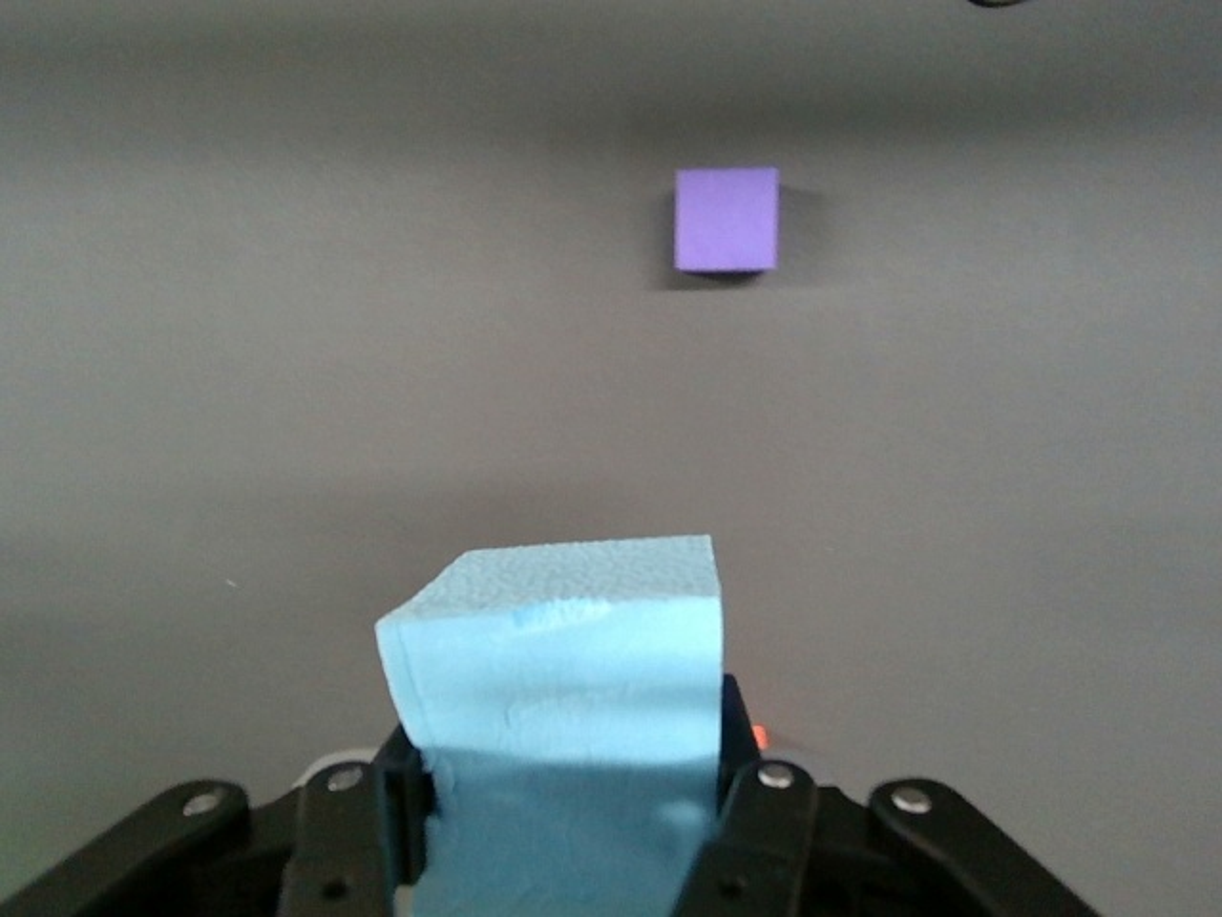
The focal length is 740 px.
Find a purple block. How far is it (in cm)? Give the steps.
Position in the image: (728, 209)
Opposite edges: (726, 169), (726, 272)
Apparent span = 272 − 169 = 103 px
Actual span ≈ 6.2 cm
Depth = focal length × actual span ÷ apparent span = 740 × 6.2 ÷ 103 = 44.5 cm
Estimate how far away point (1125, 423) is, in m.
0.507
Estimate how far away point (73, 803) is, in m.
0.679
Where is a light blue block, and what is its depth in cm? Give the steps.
Position in the image: (554, 669)
Opposite edges: (412, 739), (719, 724)
Apparent span = √((719 − 412)² + (739 − 724)²) = 307 px
Actual span ≈ 5.4 cm
Depth = focal length × actual span ÷ apparent span = 740 × 5.4 ÷ 307 = 13.0 cm
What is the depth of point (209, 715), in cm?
64.2
